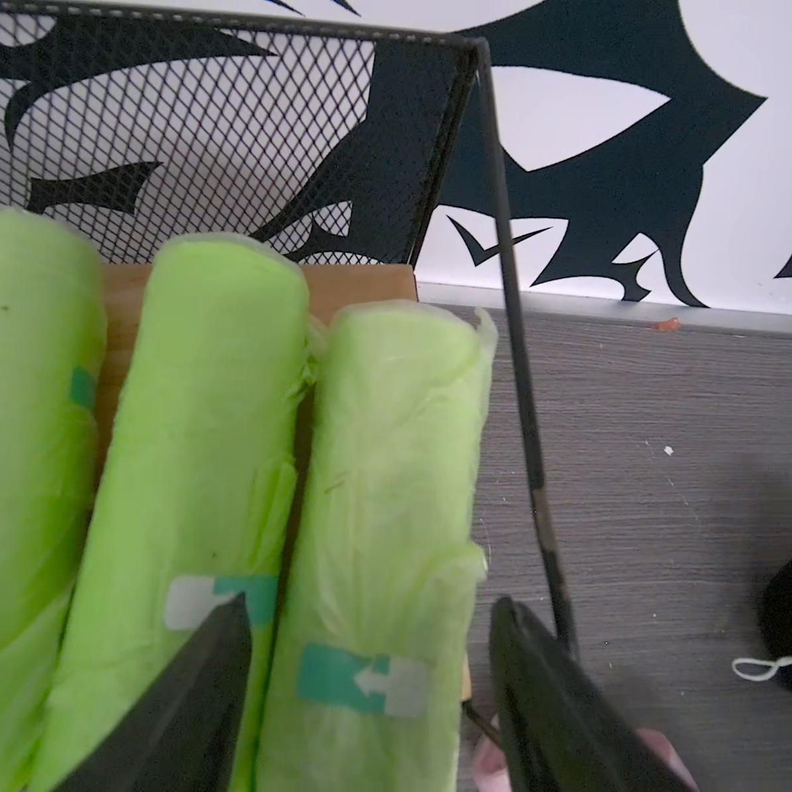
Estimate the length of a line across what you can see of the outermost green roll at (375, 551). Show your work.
Actual size ≈ 4.6 cm
Opposite edges: (295, 540), (487, 567)
Apparent size = sqrt((487 - 295)^2 + (567 - 540)^2) = 194 px
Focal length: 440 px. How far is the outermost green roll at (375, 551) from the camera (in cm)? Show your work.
Distance = focal length * actual size / apparent size = 440 * 4.6 / 194 = 10.4 cm
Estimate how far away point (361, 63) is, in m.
0.235
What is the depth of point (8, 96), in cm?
24.8
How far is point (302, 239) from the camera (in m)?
0.353
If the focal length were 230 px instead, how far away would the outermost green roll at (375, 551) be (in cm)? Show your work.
Distance = focal length * actual size / apparent size = 230 * 4.6 / 194 = 5.5 cm
